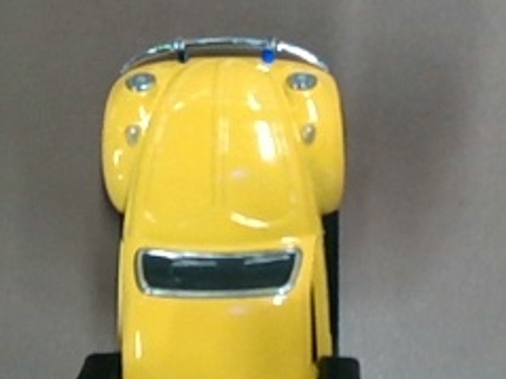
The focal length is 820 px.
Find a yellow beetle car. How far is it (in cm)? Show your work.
Pixel: (221, 130)
Opposite edges: (119, 307), (333, 307)
Apparent size = 333 - 119 = 214 px
Real size ≈ 3.8 cm
Distance = focal length × real size / apparent size = 820 × 3.8 / 214 = 14.6 cm
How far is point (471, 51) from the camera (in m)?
0.17
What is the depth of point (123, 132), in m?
0.15
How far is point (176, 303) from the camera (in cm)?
13.9
